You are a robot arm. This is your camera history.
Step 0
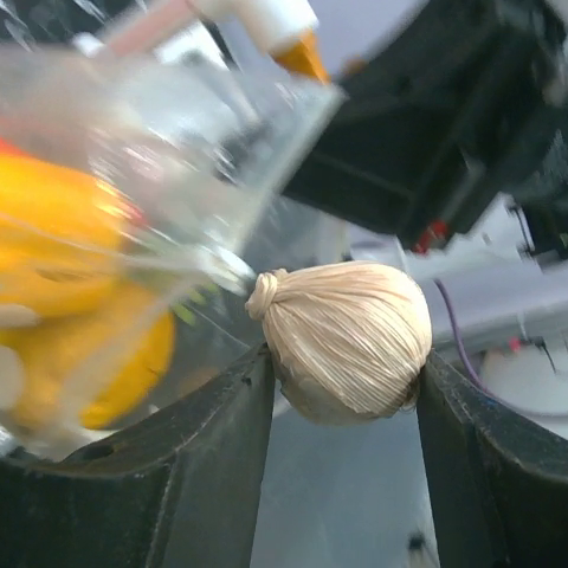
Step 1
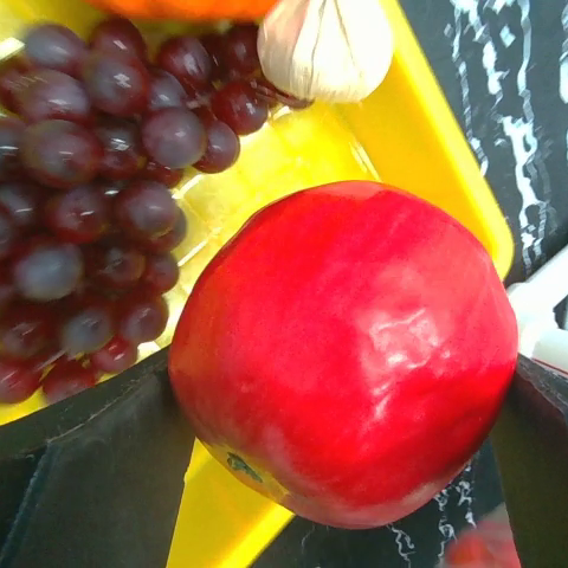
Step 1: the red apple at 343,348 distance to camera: 9.1 cm
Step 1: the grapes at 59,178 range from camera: 15.5 cm
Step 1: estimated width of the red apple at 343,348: 6.9 cm
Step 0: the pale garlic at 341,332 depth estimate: 12.8 cm
